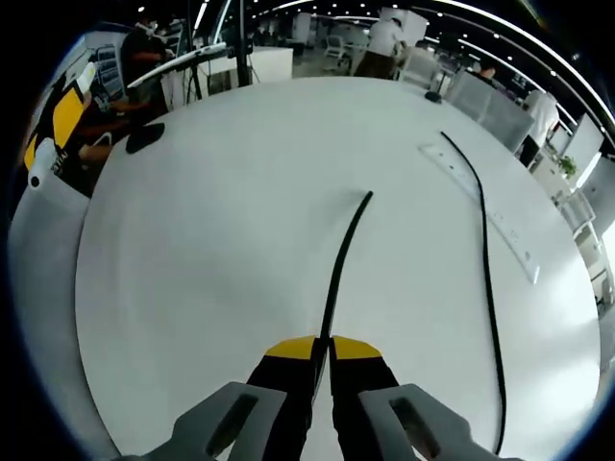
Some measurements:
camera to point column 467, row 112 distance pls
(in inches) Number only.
23.7
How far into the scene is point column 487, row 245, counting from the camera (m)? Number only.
0.188
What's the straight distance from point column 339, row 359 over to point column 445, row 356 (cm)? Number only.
12.1
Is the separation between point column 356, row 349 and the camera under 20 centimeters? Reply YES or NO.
YES
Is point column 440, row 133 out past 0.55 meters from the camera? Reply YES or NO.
NO
